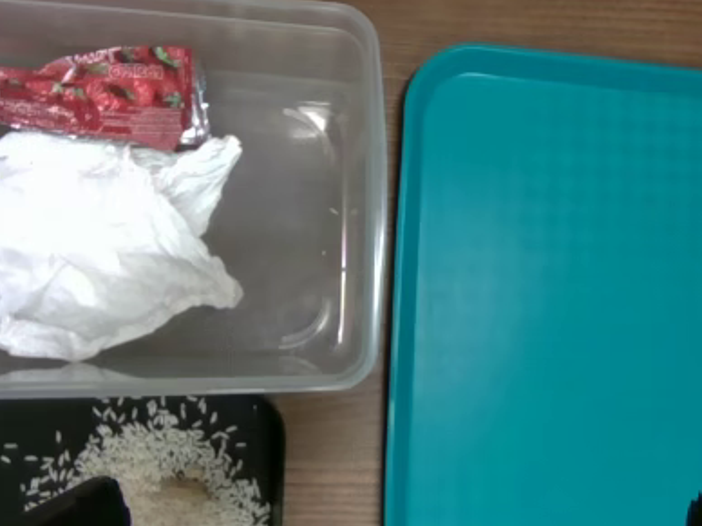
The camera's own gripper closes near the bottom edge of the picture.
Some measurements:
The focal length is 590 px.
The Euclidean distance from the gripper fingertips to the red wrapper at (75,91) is 12.7 in.
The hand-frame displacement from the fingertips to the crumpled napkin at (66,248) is 7.5 in to the left, 1.7 in down and 9.2 in forward.
